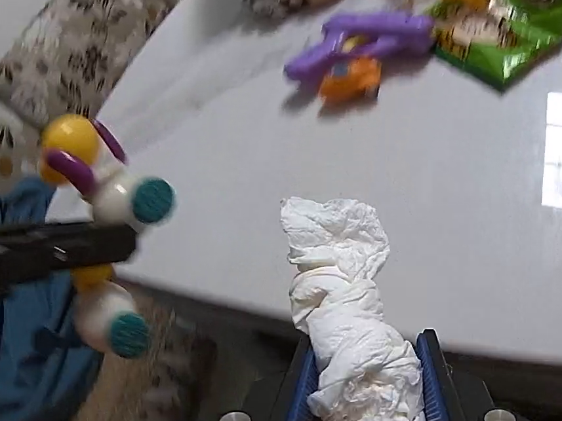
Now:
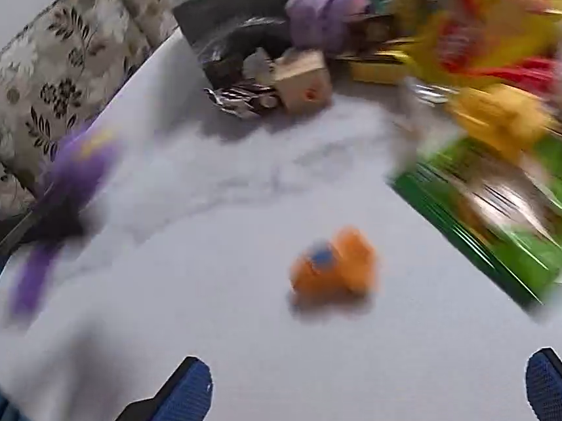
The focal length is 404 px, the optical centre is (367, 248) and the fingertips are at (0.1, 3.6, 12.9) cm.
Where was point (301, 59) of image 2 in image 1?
out of view
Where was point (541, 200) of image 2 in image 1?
[500, 26]
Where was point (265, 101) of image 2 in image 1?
[292, 0]
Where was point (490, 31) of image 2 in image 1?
out of view
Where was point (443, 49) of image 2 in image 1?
out of view
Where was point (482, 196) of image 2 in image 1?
[456, 27]
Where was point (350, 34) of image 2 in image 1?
out of view
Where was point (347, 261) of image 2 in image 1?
[360, 73]
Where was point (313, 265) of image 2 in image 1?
[335, 76]
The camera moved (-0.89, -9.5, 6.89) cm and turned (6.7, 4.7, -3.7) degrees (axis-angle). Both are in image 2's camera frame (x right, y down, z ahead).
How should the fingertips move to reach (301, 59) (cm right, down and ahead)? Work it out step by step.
In image 1: out of view, so can't triangulate
Depth ~ 27.2 cm
Right of the camera ~ -4.9 cm
Down from the camera ~ -14.0 cm
Offset = (right, down, depth) - fingertips = (-4.9, -14.0, 27.2) - (0.1, 3.6, 12.9) = (-5.0, -17.6, 14.3) cm
Between the fingers? no
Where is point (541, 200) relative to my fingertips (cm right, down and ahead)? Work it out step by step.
In image 1: (500, 26)
Lens distortion: too large to triangulate
Depth ~ 19.3 cm
Right of the camera ~ 8.9 cm
Down from the camera ~ -2.5 cm
Offset = (right, down, depth) - fingertips = (8.9, -2.5, 19.3) - (0.1, 3.6, 12.9) = (8.8, -6.1, 6.4) cm
Between the fingers? no
